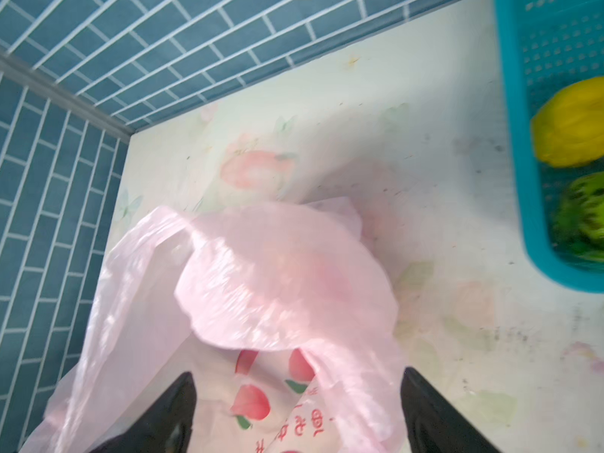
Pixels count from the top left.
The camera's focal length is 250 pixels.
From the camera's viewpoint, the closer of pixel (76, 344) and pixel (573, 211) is pixel (573, 211).
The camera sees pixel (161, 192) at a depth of 0.60 m.
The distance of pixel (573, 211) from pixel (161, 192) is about 0.69 m.
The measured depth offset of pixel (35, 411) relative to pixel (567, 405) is 0.31 m.
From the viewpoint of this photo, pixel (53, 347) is 0.58 m away.
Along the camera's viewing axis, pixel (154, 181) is 0.63 m out.
